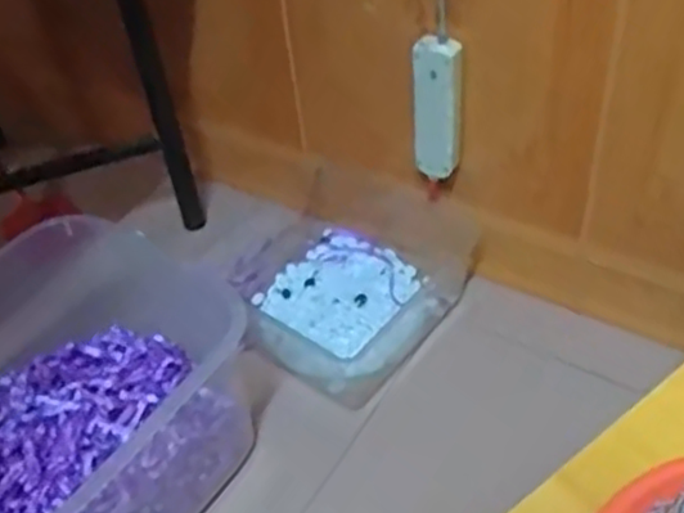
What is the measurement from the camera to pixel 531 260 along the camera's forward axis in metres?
1.159

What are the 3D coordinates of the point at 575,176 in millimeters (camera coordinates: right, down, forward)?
(302, -103, 1053)

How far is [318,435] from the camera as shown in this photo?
1.082 m

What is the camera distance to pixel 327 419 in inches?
43.09

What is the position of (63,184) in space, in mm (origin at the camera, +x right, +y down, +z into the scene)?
(-498, -129, 1446)

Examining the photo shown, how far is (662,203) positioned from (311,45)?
1.660 ft

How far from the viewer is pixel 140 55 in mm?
1183

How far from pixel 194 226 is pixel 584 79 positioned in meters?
0.692

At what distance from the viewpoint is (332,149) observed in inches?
50.10

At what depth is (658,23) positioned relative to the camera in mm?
823

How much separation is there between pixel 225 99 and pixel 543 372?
0.646m

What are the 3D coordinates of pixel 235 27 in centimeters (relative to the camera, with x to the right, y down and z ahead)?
(-15.8, -34.1, 121.1)

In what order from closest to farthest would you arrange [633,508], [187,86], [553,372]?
[633,508] → [553,372] → [187,86]

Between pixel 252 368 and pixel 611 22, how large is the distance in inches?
25.00

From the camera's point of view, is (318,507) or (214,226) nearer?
(318,507)

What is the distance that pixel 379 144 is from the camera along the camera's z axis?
1295 millimetres

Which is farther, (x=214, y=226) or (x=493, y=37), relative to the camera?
(x=214, y=226)

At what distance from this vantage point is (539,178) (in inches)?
42.48

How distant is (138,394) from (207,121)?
498 mm

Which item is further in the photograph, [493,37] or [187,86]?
[187,86]

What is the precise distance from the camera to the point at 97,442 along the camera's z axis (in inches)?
36.58

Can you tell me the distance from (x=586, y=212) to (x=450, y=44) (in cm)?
29.4

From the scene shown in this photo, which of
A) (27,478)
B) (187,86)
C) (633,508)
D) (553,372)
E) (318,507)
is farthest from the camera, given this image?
(187,86)
